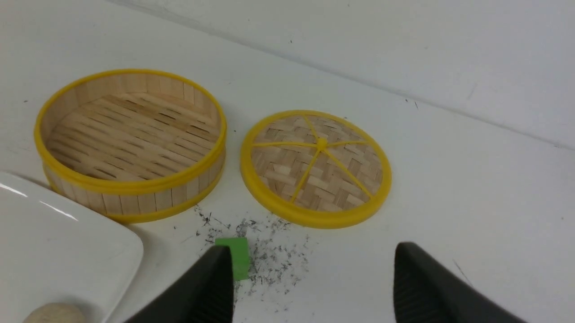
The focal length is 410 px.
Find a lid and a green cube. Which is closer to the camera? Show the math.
Lid: at (316, 169), depth ~ 54.9 cm
Green cube: at (238, 243), depth ~ 44.4 cm
Comparison: 44.4 < 54.9
Answer: green cube
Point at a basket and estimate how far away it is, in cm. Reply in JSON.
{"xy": [130, 127], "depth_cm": 54.7}
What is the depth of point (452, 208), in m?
0.58
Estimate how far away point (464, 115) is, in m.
0.76
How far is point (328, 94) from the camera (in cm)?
73.2
